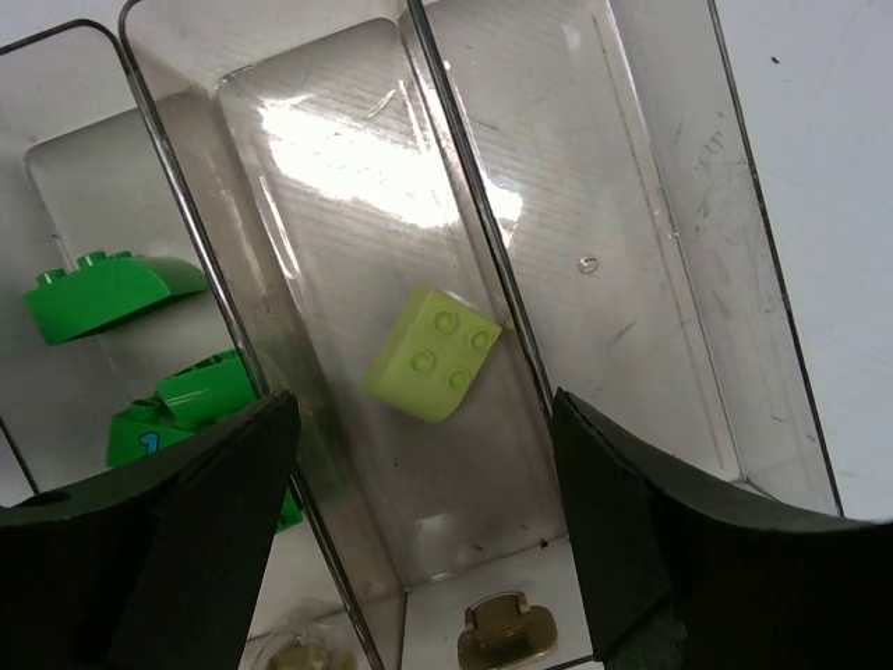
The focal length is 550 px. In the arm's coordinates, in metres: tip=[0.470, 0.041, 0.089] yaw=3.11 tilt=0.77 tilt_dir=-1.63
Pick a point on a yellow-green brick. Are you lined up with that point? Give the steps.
Yellow-green brick: at (438, 342)
Where the gripper would land if it went straight down: (426, 372)
Offset right in the picture ~ 0.005 m
Offset up in the picture ~ 0.011 m
Picture right, in the arm's axes = (cos(yaw), sin(yaw)) = (cos(3.11), sin(3.11)) = (-1.000, 0.032)
Picture up, in the arm's axes = (-sin(yaw), cos(yaw)) = (-0.032, -1.000)
Move = offset right * picture right + offset up * picture up = 0.005 * (-1.000, 0.032) + 0.011 * (-0.032, -1.000) = (-0.005, -0.011) m
Target = tip + move = (0.470, 0.041) + (-0.005, -0.011) = (0.465, 0.030) m
Distance to move = sqrt((-0.005)**2 + (-0.011)**2) = 0.012 m
Lined up (within 0.02 m)? 0.012 < 0.02, so yes
